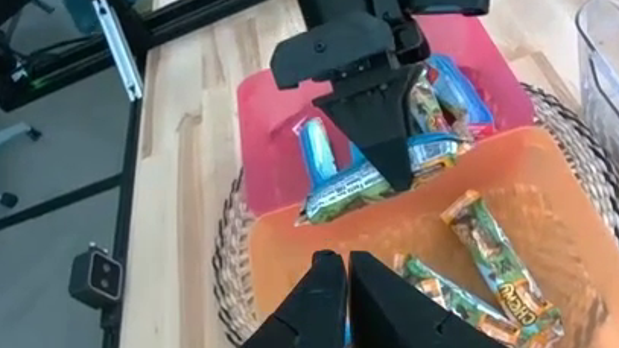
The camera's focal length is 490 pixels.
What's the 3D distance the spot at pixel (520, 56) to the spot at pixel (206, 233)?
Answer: Straight line: 38.3 centimetres.
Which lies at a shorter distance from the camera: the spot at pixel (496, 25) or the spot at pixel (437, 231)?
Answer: the spot at pixel (437, 231)
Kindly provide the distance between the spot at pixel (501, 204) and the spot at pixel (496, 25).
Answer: Just about 24.2 centimetres.
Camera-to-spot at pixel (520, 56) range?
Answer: Depth: 52.6 centimetres.
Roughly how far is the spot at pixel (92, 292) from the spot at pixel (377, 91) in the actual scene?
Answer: Just about 35.7 centimetres.
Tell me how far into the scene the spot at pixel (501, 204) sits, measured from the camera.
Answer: 42.8 centimetres or so.
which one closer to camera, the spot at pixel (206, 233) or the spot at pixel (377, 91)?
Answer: I'd say the spot at pixel (377, 91).
